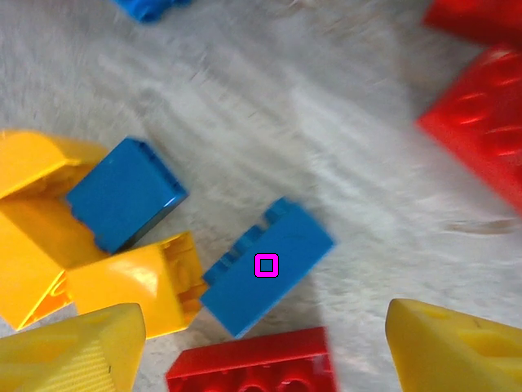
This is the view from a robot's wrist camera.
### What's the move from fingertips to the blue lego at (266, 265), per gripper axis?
right: 0.1 cm, then up: 0.1 cm, then forward: 2.3 cm

